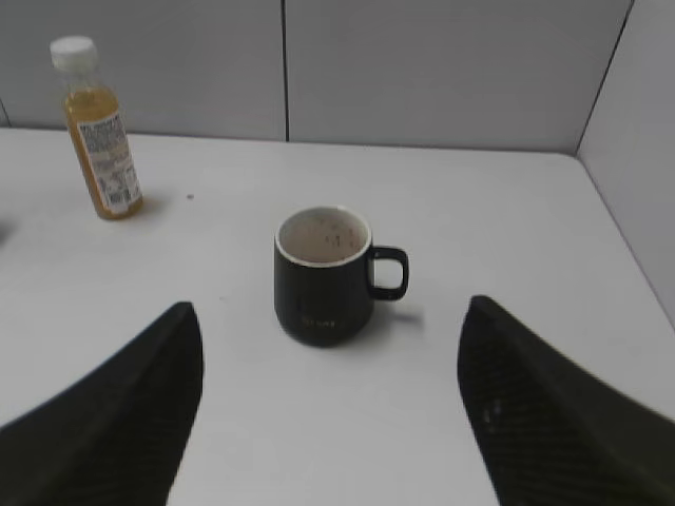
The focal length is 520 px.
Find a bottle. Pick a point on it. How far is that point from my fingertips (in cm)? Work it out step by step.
Where the fingertips would meet: at (334, 342), depth ≈ 12.1 cm
Bottle: at (90, 102), depth ≈ 49.5 cm
Ahead = object depth - fingertip depth = 49.5 - 12.1 = 37.4 cm
Right of the fingertips ≈ -23.5 cm
Down from the fingertips ≈ -15.0 cm
Total distance = sqrt(ahead^2 + right^2 + down^2) = sqrt(37.4^2 + (-23.5)^2 + (-15.0)^2) = 46.6 cm
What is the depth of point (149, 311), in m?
0.467
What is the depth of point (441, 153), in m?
0.680
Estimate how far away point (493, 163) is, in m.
0.663
